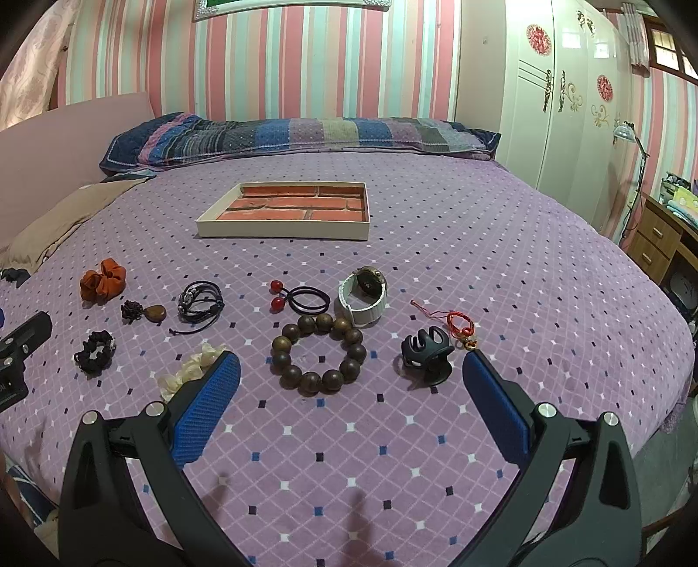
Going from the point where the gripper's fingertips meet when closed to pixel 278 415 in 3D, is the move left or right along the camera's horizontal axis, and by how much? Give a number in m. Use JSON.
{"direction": "left", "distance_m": 0.062}

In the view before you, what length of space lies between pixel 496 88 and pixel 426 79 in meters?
0.576

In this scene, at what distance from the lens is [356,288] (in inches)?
13.97

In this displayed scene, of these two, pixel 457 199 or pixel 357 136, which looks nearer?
pixel 457 199

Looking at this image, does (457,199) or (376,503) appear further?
(457,199)

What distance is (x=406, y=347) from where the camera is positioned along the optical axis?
24.4cm

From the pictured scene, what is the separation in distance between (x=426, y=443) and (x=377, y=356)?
10.3cm

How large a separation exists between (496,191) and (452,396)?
79.9 centimetres

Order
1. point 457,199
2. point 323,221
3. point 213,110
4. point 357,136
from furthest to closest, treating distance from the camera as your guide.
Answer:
point 213,110, point 357,136, point 457,199, point 323,221

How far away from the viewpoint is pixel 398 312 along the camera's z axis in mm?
318

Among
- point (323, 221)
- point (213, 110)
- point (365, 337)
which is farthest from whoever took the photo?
point (213, 110)

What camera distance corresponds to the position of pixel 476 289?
35.9 cm

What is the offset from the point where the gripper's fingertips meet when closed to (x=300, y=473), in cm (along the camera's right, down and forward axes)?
(-3.9, 12.0, 4.2)

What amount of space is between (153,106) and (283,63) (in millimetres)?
1031

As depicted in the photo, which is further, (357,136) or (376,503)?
(357,136)

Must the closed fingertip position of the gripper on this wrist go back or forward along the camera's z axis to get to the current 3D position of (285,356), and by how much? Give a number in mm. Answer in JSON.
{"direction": "forward", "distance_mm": 113}

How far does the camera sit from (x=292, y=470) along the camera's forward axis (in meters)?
0.173

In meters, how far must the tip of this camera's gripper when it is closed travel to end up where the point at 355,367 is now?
0.116

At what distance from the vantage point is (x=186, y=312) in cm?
28.8

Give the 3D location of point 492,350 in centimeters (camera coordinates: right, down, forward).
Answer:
(16.2, 8.1, 26.5)

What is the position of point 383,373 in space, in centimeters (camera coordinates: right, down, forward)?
(3.4, 9.3, 24.8)

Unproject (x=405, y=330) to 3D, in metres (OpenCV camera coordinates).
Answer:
(0.064, 0.060, 0.295)

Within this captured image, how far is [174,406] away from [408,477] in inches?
7.51

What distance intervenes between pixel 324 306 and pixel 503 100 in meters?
1.534

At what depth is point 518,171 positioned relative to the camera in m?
1.311

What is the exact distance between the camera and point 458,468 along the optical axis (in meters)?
0.172

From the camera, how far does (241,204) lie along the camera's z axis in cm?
59.3
